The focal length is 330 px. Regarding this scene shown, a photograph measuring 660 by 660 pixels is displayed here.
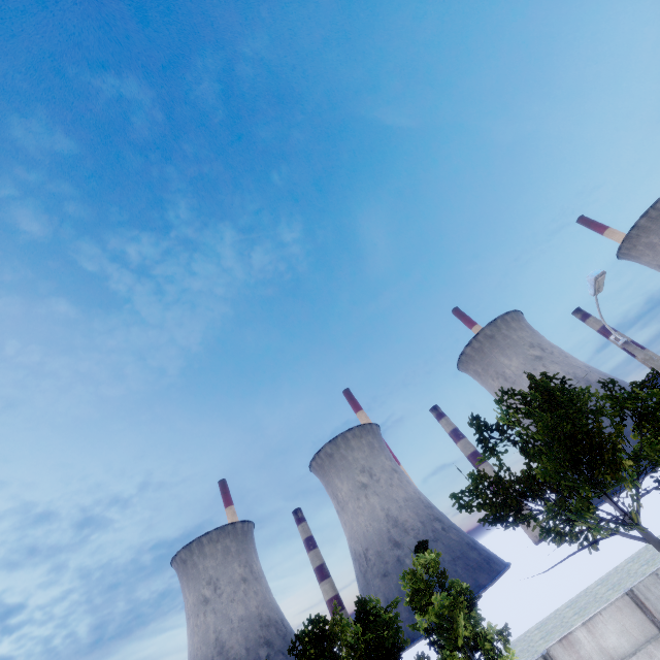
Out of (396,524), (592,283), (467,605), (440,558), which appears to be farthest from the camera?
(396,524)

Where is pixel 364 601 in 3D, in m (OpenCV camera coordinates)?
(1.68, 13.21, 16.05)

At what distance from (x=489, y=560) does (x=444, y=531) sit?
976 cm

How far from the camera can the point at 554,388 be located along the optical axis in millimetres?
14039

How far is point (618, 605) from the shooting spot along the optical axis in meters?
9.20

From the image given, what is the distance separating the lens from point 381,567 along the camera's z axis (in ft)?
237

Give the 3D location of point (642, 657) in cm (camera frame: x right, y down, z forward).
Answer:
(817, 855, 862)

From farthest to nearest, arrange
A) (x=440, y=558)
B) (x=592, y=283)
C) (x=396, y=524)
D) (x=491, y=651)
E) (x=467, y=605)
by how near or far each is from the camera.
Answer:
(x=396, y=524) → (x=440, y=558) → (x=467, y=605) → (x=491, y=651) → (x=592, y=283)

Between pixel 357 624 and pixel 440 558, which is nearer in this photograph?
pixel 357 624

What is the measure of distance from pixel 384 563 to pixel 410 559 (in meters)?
6.21

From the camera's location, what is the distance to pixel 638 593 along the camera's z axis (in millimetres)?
9180

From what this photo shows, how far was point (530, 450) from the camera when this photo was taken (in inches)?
683

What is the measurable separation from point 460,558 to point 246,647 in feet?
177

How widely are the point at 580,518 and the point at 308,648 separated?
12.7 m

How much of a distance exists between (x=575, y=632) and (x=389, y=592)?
7495 centimetres

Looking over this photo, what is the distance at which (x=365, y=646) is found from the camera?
593 inches

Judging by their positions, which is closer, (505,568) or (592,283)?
(592,283)

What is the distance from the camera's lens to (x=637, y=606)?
906 centimetres

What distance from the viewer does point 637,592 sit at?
920 cm

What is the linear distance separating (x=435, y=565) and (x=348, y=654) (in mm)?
5109

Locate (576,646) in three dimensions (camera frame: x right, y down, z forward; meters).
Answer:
(6.84, 8.75, 9.13)

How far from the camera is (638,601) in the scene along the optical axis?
9.07 m

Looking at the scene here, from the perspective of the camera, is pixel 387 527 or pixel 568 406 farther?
pixel 387 527
